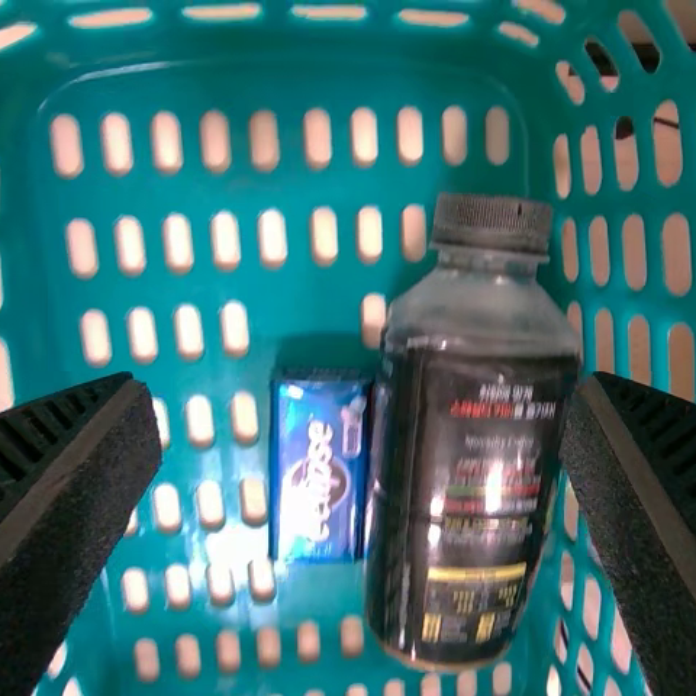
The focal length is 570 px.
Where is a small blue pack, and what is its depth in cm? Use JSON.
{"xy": [321, 469], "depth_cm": 21.8}
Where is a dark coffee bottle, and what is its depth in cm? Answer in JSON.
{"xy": [470, 479], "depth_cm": 17.9}
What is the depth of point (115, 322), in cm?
22.0
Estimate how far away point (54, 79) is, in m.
0.196
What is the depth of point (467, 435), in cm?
17.6
